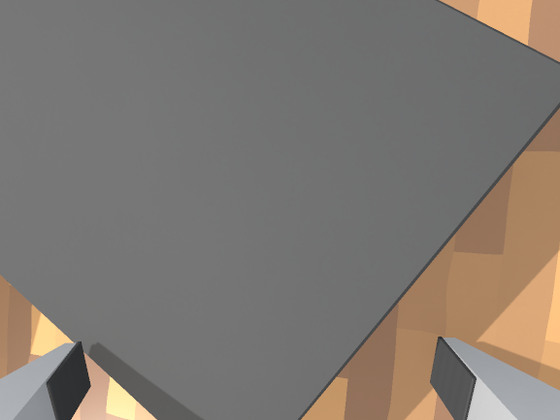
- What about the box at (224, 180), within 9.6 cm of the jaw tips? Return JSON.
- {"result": true}
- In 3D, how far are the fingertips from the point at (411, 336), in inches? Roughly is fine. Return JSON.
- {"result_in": 2}
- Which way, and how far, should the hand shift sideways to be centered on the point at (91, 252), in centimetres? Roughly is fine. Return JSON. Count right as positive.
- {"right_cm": -4}
